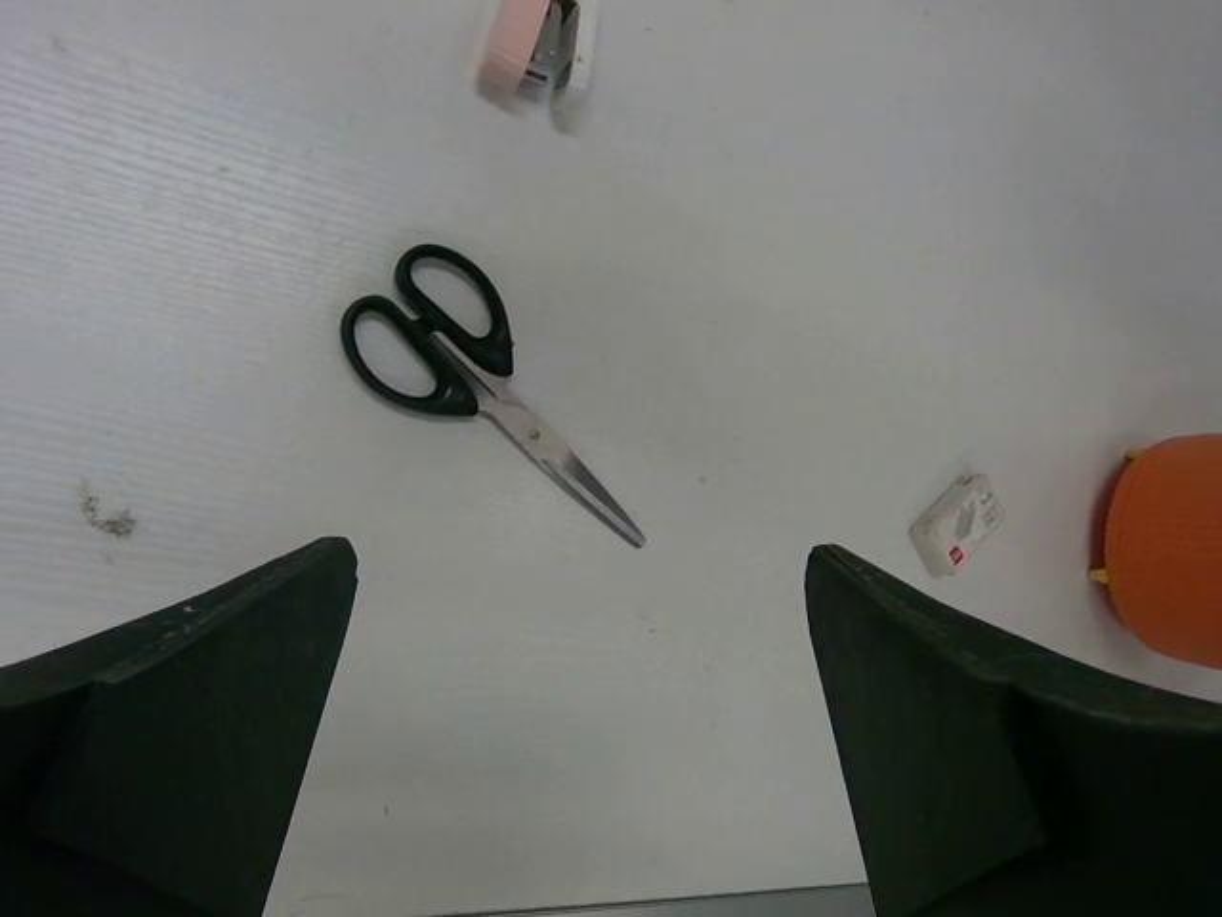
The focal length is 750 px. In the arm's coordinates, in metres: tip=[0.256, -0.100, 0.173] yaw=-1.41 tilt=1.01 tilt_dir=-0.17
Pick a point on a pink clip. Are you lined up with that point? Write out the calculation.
Pink clip: pixel (527, 41)
Going straight down, the gripper lands at: (401, 531)
Error right in the picture ≈ 0.039 m
Error up in the picture ≈ 0.192 m
Picture right, in the arm's axes = (cos(yaw), sin(yaw)) = (cos(-1.41), sin(-1.41)) = (0.160, -0.987)
Picture up, in the arm's axes = (-sin(yaw), cos(yaw)) = (0.987, 0.160)
Move = error right × picture right + error up × picture up = 0.039 × (0.160, -0.987) + 0.192 × (0.987, 0.160) = (0.196, -0.008) m
Target = tip + move = (0.256, -0.100) + (0.196, -0.008) = (0.452, -0.108) m
Length of the move = √(0.196² + (-0.008)²) = 0.196 m
Lined up (within 0.02 m)? 0.196 ≥ 0.02, so no
